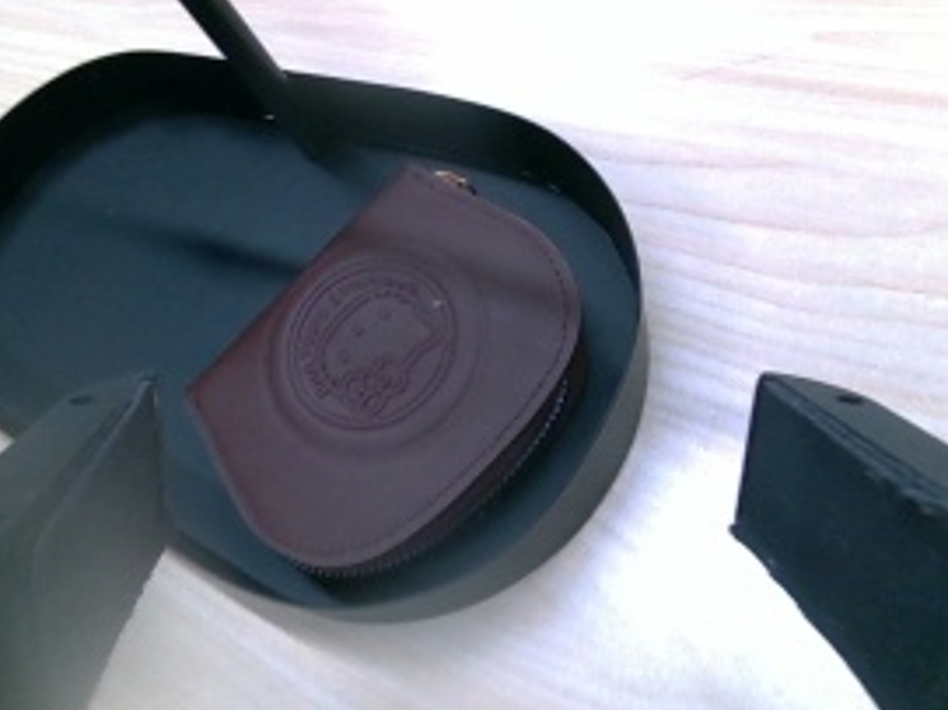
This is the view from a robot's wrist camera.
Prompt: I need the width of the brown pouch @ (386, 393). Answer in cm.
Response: 10.7 cm

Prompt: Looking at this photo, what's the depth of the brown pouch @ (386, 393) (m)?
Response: 0.196 m

